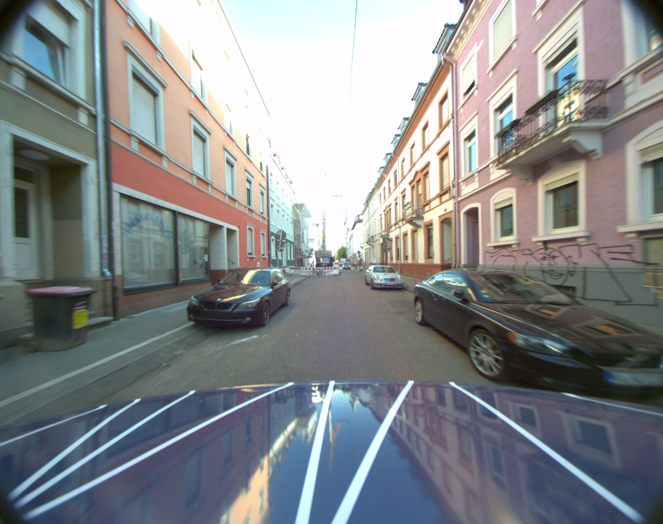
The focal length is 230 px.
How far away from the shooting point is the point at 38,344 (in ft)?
12.6

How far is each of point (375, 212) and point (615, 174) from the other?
102 ft

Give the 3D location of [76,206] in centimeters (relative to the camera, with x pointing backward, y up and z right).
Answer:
(-541, 135, -596)

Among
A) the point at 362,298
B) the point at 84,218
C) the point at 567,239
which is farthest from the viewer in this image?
the point at 362,298

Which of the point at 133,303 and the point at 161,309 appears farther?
the point at 161,309

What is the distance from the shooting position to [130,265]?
675 centimetres

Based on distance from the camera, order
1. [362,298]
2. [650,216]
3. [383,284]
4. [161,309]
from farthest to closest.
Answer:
1. [383,284]
2. [362,298]
3. [161,309]
4. [650,216]

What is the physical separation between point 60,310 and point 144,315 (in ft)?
11.2

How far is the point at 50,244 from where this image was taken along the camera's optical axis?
214 inches

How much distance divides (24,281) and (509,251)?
13336 millimetres

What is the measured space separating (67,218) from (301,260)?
3152 cm

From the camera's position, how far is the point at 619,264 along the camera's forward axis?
16.4 ft

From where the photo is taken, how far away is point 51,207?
213 inches

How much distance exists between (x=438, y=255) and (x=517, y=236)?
6163 mm

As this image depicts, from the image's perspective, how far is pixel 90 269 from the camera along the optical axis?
5510 mm

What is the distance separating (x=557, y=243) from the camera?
6245 millimetres

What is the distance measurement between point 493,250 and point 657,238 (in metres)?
4.54

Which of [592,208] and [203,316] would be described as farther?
[592,208]

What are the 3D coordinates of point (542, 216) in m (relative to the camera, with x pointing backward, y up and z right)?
(-6.81, 1.40, 6.13)

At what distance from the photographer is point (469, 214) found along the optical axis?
36.3ft

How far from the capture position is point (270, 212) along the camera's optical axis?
20.7 metres

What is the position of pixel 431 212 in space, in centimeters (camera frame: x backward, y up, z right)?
(-1490, 331, 631)

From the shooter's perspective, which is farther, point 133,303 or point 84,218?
point 133,303
